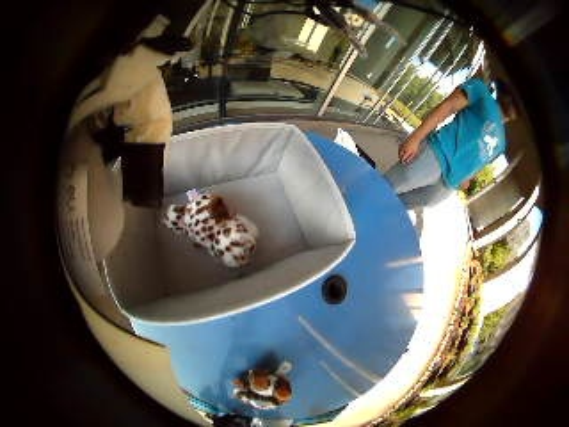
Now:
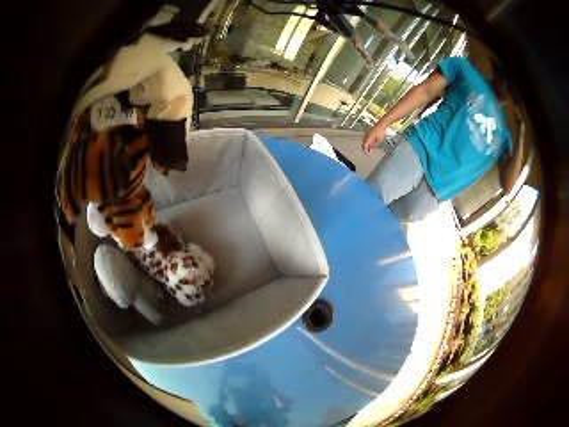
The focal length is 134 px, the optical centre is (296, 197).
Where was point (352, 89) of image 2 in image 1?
[377, 85]
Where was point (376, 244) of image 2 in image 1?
[388, 236]
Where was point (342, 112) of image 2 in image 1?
[365, 108]
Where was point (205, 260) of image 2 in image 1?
[252, 229]
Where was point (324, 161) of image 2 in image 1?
[349, 156]
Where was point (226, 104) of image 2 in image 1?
[252, 94]
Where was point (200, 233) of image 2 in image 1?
[242, 209]
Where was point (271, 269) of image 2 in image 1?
[301, 241]
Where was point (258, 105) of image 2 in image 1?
[283, 97]
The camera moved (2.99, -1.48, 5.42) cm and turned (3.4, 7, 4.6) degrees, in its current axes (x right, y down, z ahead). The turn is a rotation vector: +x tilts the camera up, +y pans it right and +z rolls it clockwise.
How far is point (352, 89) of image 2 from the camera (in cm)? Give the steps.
Match in image 1: (377, 85)
Lens distortion: too large to triangulate
Depth by eye: about 197.0 cm
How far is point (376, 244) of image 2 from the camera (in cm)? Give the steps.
Match in image 1: (388, 236)
Lens distortion: too large to triangulate
Depth by eye: about 37.9 cm
